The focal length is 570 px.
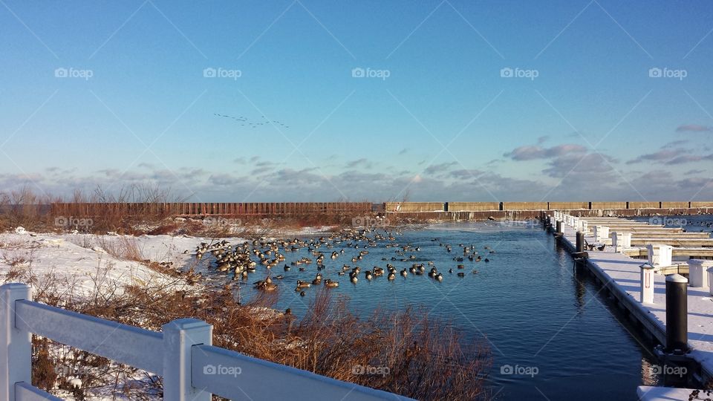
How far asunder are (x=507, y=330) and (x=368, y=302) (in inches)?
154

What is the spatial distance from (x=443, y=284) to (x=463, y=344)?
8053 mm

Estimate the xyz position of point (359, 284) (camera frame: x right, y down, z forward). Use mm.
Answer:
(84, 2689, 18281)

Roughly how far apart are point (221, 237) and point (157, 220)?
175 inches

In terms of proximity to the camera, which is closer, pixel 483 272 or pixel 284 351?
pixel 284 351

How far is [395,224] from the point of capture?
212 ft

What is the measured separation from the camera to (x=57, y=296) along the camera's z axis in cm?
876

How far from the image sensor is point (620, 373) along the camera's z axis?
9.80m

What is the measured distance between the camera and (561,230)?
38.3m

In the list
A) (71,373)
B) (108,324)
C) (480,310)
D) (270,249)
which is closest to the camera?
(108,324)

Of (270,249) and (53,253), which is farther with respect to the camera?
(270,249)

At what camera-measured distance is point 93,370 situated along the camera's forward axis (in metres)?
6.82

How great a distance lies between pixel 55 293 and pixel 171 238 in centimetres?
2312

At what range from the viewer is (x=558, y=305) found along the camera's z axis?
1567 cm

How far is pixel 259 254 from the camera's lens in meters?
26.2

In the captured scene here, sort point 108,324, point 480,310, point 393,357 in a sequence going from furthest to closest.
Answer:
1. point 480,310
2. point 393,357
3. point 108,324

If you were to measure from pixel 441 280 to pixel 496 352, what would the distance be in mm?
8567

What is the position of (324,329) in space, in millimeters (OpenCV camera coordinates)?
(-470, 1917, 8453)

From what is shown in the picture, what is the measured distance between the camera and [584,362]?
10.4m

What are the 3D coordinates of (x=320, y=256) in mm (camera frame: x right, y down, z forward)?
(-1500, 2335, 23656)

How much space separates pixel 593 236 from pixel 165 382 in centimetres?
3329

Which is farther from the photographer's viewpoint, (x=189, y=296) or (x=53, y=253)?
(x=53, y=253)

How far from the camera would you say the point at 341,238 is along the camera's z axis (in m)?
40.0
